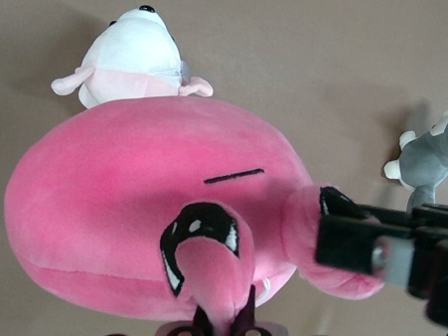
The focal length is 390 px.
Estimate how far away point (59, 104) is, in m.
0.503
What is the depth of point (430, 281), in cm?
14.8
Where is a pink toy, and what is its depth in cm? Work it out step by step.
Pixel: (153, 207)
Edges: (28, 274), (307, 174)
Size in the image = √((307 - 28)² + (274 - 174)²) = 296 px
True size ≈ 15.2 cm
Depth = focal length · true size / size in the image = 390 · 15.2 / 296 = 20.0 cm
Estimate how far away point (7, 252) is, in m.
0.520
